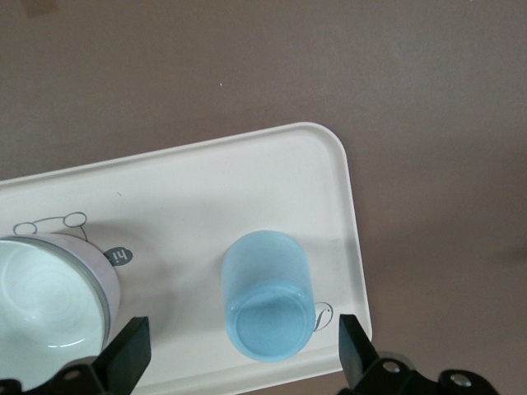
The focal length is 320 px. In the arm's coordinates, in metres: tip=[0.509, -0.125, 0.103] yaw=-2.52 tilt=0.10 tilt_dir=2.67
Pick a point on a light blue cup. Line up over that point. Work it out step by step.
Light blue cup: at (266, 281)
Where the gripper would land: (246, 303)
Error right in the picture ~ 0.012 m
Error up in the picture ~ 0.010 m
Picture right, in the arm's axes = (cos(yaw), sin(yaw)) = (cos(-2.52), sin(-2.52)) = (-0.813, -0.582)
Picture up, in the arm's axes = (-sin(yaw), cos(yaw)) = (0.582, -0.813)
Move = error right * picture right + error up * picture up = 0.012 * (-0.813, -0.582) + 0.010 * (0.582, -0.813) = (-0.004, -0.015) m
Target = tip + move = (0.509, -0.125) + (-0.004, -0.015) = (0.505, -0.140) m
Length of the move = sqrt((-0.004)**2 + (-0.015)**2) = 0.016 m
Lined up already (within 0.02 m)? 0.016 < 0.02, so yes
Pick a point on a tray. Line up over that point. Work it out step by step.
Tray: at (165, 211)
Where the gripper would land: (246, 303)
Error right in the picture ~ -0.066 m
Error up in the picture ~ 0.036 m
Picture right, in the arm's axes = (cos(yaw), sin(yaw)) = (cos(-2.52), sin(-2.52)) = (-0.813, -0.582)
Picture up, in the arm's axes = (-sin(yaw), cos(yaw)) = (0.582, -0.813)
Move = error right * picture right + error up * picture up = -0.066 * (-0.813, -0.582) + 0.036 * (0.582, -0.813) = (0.075, 0.009) m
Target = tip + move = (0.509, -0.125) + (0.075, 0.009) = (0.584, -0.116) m
Length of the move = sqrt(0.075**2 + 0.009**2) = 0.076 m
Lined up already (within 0.02 m)? 0.076 >= 0.02, so no
